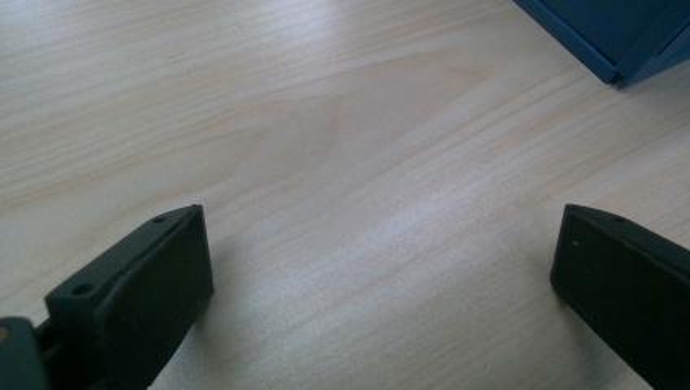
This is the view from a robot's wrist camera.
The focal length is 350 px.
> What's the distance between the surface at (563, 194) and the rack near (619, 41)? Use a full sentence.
The Euclidean distance from the surface at (563, 194) to the rack near (619, 41) measures 2.4 in.
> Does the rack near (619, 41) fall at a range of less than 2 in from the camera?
Nope.
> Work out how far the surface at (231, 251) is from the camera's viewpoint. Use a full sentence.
The distance between the lens and the surface at (231, 251) is 4.0 in.
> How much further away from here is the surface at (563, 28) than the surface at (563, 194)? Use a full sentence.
The difference in camera distance, the surface at (563, 28) minus the surface at (563, 194), is 1.0 in.
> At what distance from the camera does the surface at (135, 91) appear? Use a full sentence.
From where the picture was taken, the surface at (135, 91) is about 5.1 in away.
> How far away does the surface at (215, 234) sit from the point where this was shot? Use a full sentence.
The surface at (215, 234) is at a depth of 4.1 in.
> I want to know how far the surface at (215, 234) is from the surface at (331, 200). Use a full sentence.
The Euclidean distance from the surface at (215, 234) to the surface at (331, 200) measures 1.4 in.
